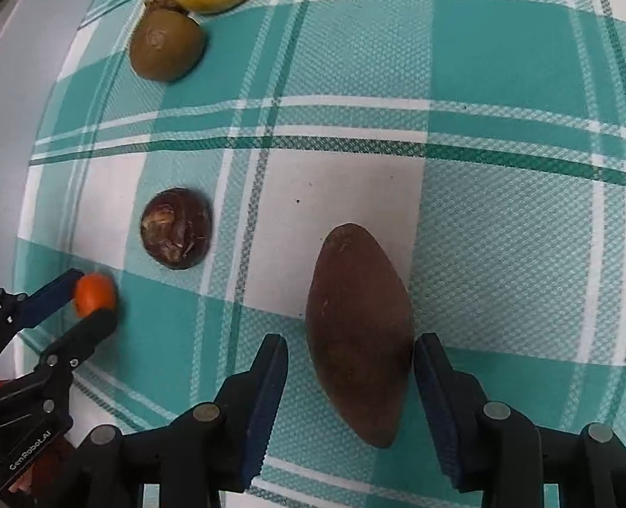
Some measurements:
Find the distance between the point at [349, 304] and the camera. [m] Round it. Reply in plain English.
It's 0.10 meters away.

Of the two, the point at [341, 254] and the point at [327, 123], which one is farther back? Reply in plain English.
The more distant is the point at [327, 123].

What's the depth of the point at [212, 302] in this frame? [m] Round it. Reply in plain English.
The depth is 0.17 meters.

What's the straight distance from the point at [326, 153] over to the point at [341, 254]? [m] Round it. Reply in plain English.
Somewhere around 0.06 meters.

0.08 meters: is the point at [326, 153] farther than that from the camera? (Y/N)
Y.

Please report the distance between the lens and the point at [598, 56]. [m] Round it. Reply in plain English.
The depth is 0.11 meters.

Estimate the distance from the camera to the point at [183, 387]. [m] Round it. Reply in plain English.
Roughly 0.18 meters.

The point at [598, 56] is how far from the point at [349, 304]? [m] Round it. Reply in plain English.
They're about 0.17 meters apart.

